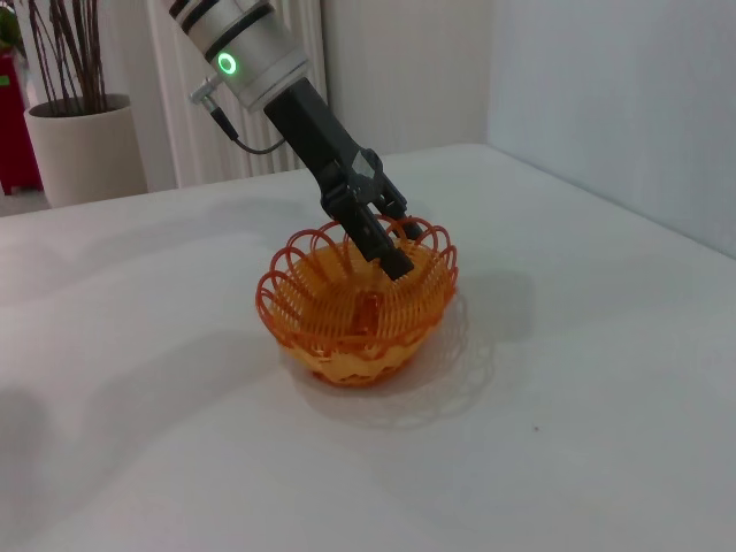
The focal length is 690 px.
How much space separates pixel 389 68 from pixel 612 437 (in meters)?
1.121

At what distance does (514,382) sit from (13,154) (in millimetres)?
2617

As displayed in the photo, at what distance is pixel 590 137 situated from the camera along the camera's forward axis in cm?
67.3

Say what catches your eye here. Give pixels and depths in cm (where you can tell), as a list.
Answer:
- basket (357, 303)
- potted plant (71, 125): 196.3 cm

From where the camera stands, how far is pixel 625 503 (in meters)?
0.324

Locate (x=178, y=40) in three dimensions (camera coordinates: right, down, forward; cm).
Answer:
(-46.2, -55.8, 165.4)

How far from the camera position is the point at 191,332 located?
47.8cm

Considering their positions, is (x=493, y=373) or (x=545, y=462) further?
(x=493, y=373)

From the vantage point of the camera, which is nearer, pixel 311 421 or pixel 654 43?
pixel 311 421

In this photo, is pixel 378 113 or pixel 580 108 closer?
pixel 580 108

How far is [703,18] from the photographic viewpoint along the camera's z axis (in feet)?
1.731

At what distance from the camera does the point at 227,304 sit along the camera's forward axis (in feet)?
1.679

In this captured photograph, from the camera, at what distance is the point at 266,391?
41.2 centimetres

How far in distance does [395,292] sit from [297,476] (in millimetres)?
144

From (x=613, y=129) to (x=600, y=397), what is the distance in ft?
1.086

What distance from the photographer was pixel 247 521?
0.323 m

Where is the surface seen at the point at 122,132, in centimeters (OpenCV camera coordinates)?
(-73.0, -41.8, 202.9)

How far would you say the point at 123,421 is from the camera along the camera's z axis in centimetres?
39.4
